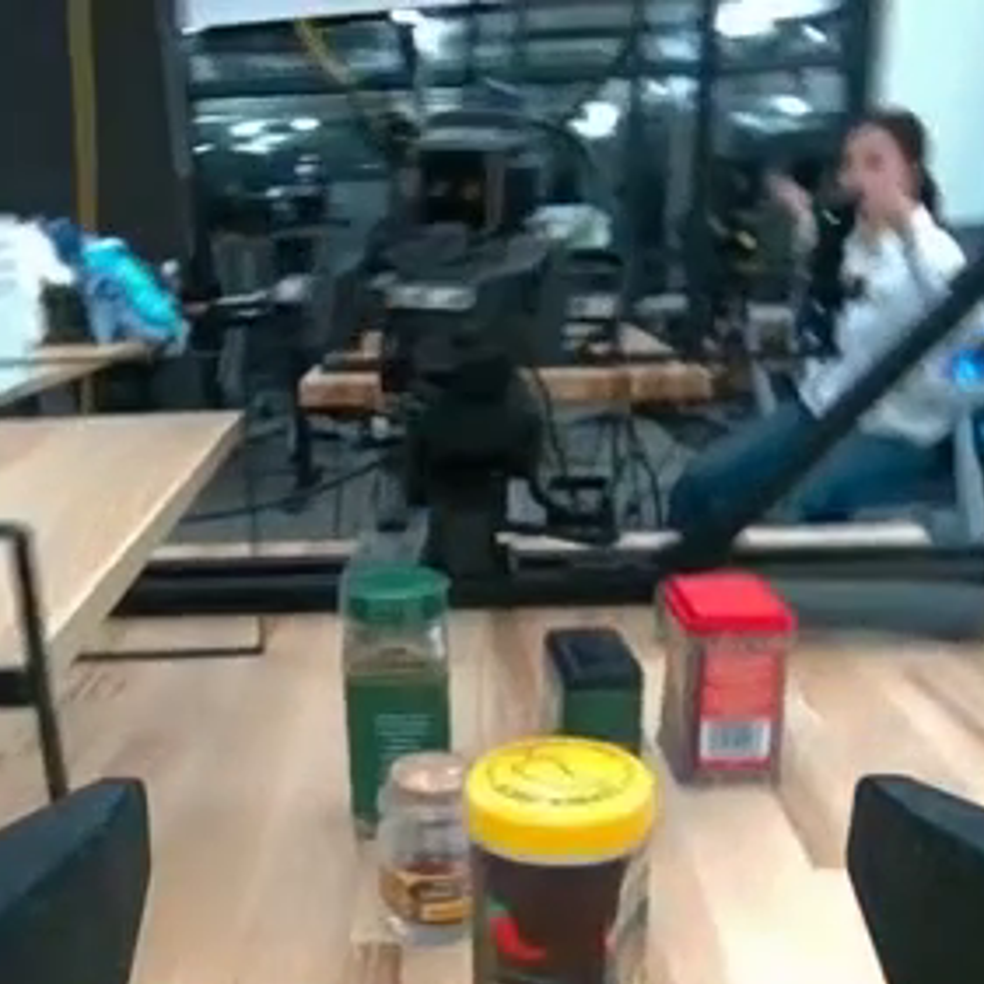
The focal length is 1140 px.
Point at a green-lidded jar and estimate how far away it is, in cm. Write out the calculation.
Position in the image: (393, 593)
Edges: (348, 701), (450, 698)
Span in pixels = √((450 − 348)² + (701 − 698)²) = 102 px
Physical span ≈ 4.1 cm
Distance from the camera = focal length × physical span ÷ span in pixels = 1140 × 4.1 ÷ 102 = 45.8 cm
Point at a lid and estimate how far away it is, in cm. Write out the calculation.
Position in the image: (558, 789)
Edges: (467, 800), (653, 800)
Span in pixels = 653 − 467 = 186 px
Physical span ≈ 4.6 cm
Distance from the camera = focal length × physical span ÷ span in pixels = 1140 × 4.6 ÷ 186 = 28.2 cm
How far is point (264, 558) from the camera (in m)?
0.844
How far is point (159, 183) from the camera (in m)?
4.882
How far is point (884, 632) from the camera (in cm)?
68.4
